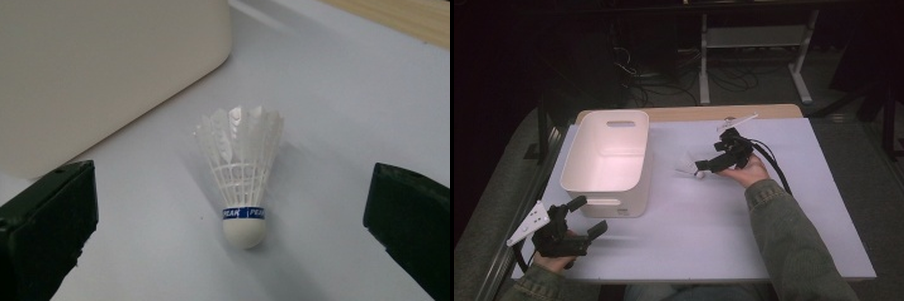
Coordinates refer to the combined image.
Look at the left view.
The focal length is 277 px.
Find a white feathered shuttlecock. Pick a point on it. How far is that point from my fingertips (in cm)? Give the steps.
Where the fingertips would meet: pixel (224, 164), depth ≈ 11.2 cm
White feathered shuttlecock: pixel (241, 180), depth ≈ 16.9 cm
Ahead = object depth - fingertip depth = 16.9 - 11.2 = 5.7 cm
Right of the fingertips ≈ 1.5 cm
Down from the fingertips ≈ 1.3 cm
Straight-line distance = sqrt(ahead^2 + right^2 + down^2) = sqrt(5.7^2 + 1.5^2 + 1.3^2) = 6.0 cm
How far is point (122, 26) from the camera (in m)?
0.185
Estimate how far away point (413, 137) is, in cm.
18.8
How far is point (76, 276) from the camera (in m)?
0.189
